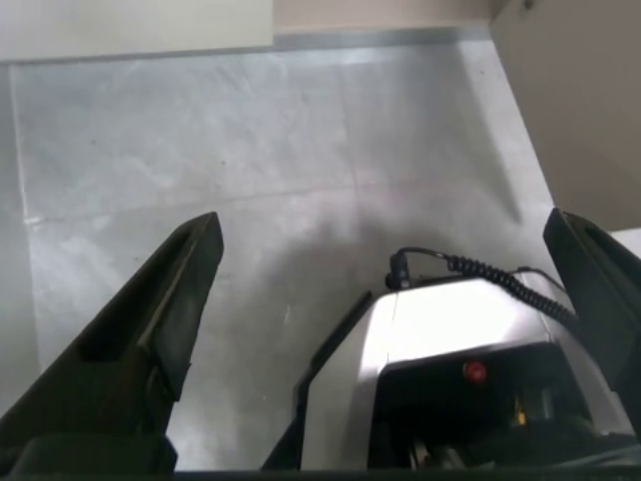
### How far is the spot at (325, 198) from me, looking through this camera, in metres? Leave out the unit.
0.800

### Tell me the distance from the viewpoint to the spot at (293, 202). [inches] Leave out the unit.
31.3

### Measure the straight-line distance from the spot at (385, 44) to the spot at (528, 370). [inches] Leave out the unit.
25.2

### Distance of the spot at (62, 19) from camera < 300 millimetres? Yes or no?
No.

